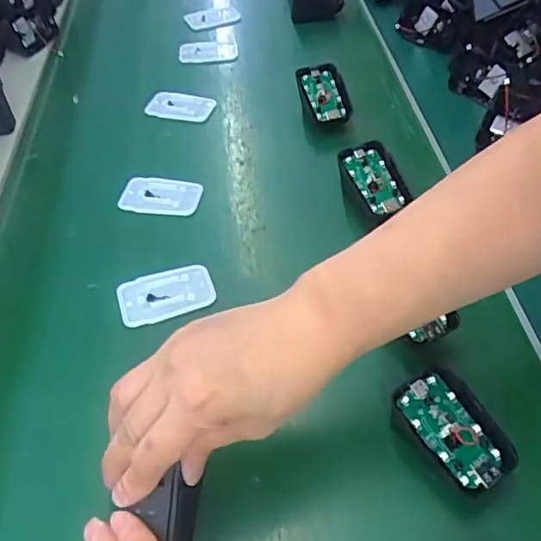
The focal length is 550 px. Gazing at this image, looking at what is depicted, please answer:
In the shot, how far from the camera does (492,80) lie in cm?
56.2

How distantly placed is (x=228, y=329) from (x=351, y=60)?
0.441 m

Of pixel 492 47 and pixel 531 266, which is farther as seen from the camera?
pixel 492 47

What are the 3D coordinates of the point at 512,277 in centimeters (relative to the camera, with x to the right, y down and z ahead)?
(11.9, 0.4, 27.2)

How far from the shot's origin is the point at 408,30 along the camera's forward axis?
0.648m

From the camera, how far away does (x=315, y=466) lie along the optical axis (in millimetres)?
379

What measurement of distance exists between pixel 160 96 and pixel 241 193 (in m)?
0.177

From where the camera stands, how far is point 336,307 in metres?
0.264

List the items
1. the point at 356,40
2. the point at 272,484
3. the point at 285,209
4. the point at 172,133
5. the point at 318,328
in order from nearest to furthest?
1. the point at 318,328
2. the point at 272,484
3. the point at 285,209
4. the point at 172,133
5. the point at 356,40

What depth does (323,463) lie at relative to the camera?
1.242ft

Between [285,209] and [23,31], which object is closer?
[285,209]

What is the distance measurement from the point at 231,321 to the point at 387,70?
0.441 metres

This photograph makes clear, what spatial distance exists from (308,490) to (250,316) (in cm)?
16.1

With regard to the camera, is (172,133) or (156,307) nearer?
(156,307)

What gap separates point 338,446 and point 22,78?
50.2 cm

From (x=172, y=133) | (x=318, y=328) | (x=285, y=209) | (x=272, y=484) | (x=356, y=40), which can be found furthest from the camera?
(x=356, y=40)

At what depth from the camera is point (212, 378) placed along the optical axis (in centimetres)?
25.2

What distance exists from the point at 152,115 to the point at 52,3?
0.284 m

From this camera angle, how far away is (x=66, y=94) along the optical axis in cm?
61.3

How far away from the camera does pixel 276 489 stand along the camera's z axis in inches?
14.79

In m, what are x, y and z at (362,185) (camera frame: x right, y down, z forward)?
(0.075, -0.070, 0.454)

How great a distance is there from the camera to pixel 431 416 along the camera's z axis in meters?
0.313

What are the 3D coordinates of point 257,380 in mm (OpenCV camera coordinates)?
(-6, 50, 252)
